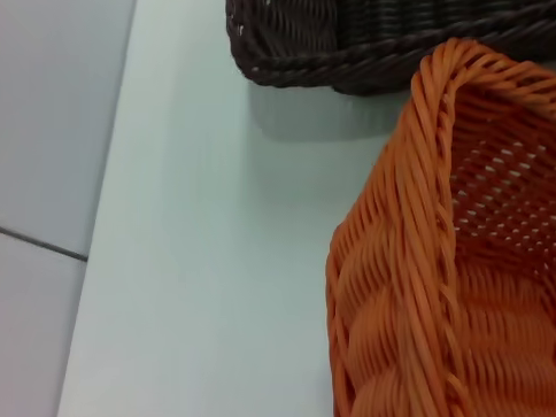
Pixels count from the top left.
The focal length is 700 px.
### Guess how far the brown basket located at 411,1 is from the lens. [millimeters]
roughly 420 mm

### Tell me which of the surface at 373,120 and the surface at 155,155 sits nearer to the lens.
the surface at 373,120

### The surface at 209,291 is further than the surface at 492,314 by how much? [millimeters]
roughly 120 mm

